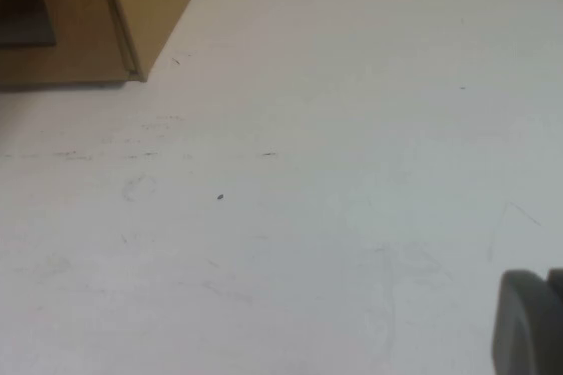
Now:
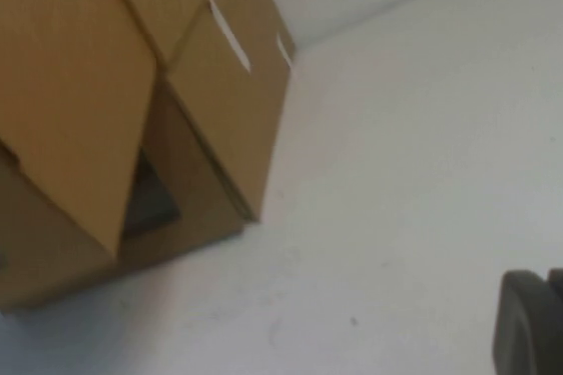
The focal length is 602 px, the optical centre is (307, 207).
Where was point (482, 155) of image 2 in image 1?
[391, 82]
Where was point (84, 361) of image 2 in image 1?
out of view
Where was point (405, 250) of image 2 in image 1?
[292, 148]
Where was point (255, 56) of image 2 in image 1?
out of view
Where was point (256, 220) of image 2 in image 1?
[143, 78]
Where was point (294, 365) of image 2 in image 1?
[145, 226]
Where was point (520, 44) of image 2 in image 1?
out of view
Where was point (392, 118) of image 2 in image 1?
[313, 22]
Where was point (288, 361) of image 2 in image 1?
[139, 221]
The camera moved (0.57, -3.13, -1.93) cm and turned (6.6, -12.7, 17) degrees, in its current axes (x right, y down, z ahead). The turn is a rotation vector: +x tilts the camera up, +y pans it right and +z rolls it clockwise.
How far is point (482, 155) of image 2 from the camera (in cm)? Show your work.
Same point in image 1: (391, 82)
Lens distortion: small
Corrected for the turn = (391, 82) rotated by (-6.6, 12.7, -17) degrees = (496, 108)
Shift in y = 108 − 155 = -47 px
Pixels from centre = 108 − 207 = -99 px
Depth = (focal length × move down − pixels from centre × move ahead) / shift = (602 × (-3.13) − (-99) × (-1.93)) / (-47) = (-1884.26 − 191.07) / (-47) = -2075.33 / (-47) = 44.2 cm
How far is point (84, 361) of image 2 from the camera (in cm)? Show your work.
Same point in image 1: out of view, so can't triangulate
Estimated depth ≈ 48.2 cm
